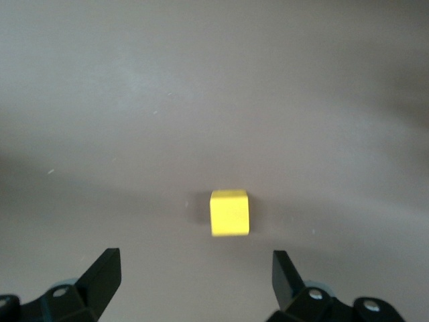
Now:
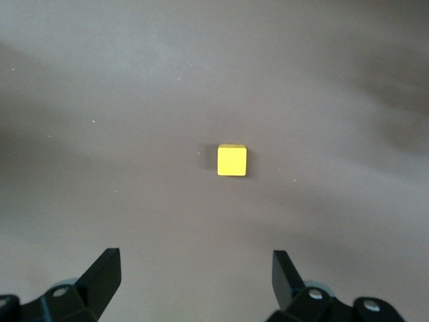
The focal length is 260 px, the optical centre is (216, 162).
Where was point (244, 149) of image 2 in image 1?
[245, 198]
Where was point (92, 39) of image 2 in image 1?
[44, 71]
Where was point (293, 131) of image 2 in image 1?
[306, 168]
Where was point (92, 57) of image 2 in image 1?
[46, 92]
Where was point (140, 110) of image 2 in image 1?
[108, 154]
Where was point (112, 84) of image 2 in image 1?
[72, 124]
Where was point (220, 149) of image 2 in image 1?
[213, 200]
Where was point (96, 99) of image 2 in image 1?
[52, 144]
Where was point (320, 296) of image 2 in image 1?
on the gripper
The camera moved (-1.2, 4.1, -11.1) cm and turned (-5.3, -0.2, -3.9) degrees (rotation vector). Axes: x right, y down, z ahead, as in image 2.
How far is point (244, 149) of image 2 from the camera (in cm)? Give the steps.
Same point in image 1: (245, 198)
Lens distortion: small
Without the rotation = (245, 198) rotated by (5.3, 0.2, 3.9) degrees = (244, 176)
Disparity in y = 176 − 149 = 27 px
Pixels from centre = 176 − 162 = 14 px
Depth = (focal length × move down − pixels from centre × move ahead) / disparity = (260 × 4.1 − 14 × (-11.1)) / 27 = (1066 − (-155.4)) / 27 = 1221.4 / 27 = 45.2 cm
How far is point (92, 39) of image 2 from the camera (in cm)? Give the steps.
Same point in image 1: (44, 71)
Lens distortion: small
Without the rotation = (44, 71) rotated by (5.3, 0.2, 3.9) degrees = (46, 31)
Disparity in x = 46 − 92 = -46 px
Pixels from centre = 46 − 216 = -170 px
Depth = (focal length × move right − pixels from centre × move ahead) / disparity = (260 × (-1.2) − (-170) × (-11.1)) / (-46) = (-312 − 1887) / (-46) = -2199 / (-46) = 47.8 cm
